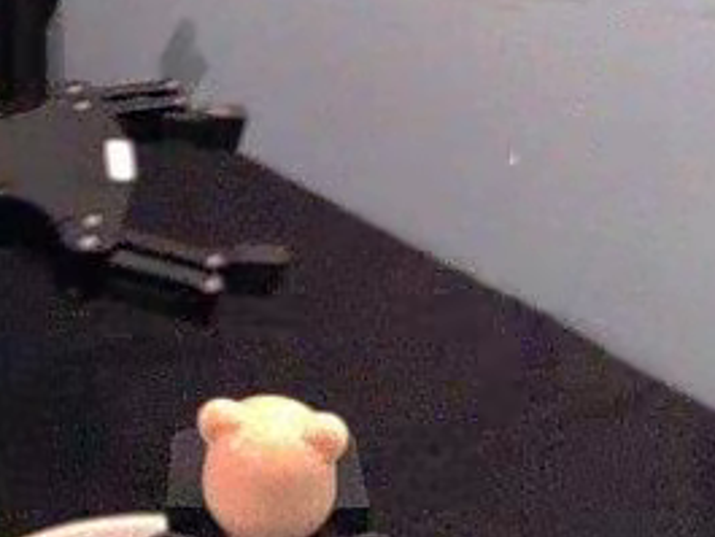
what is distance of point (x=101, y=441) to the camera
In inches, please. 17.5 inches.
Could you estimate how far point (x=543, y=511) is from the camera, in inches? 17.5 inches.
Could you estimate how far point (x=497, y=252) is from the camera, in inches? 24.4 inches.
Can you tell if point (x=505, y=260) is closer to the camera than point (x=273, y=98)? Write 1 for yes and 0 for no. 1
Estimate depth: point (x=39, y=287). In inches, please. 21.9 inches.
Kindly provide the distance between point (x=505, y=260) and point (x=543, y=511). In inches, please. 7.9 inches.
